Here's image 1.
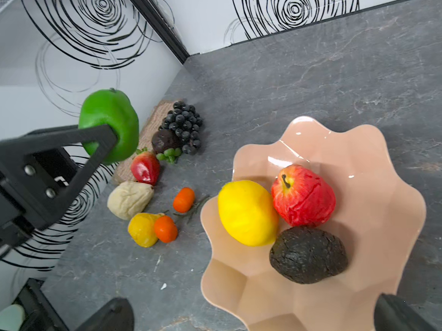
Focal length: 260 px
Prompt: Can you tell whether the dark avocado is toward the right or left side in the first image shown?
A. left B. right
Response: B. right

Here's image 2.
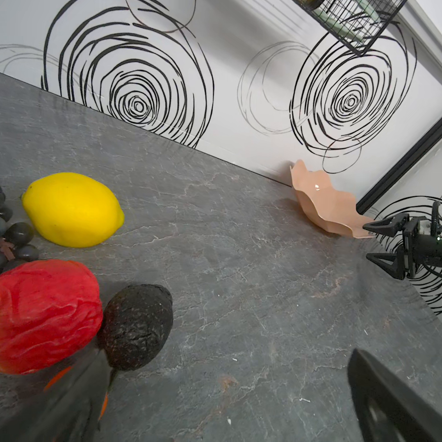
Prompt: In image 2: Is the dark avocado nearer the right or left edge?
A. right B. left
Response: B. left

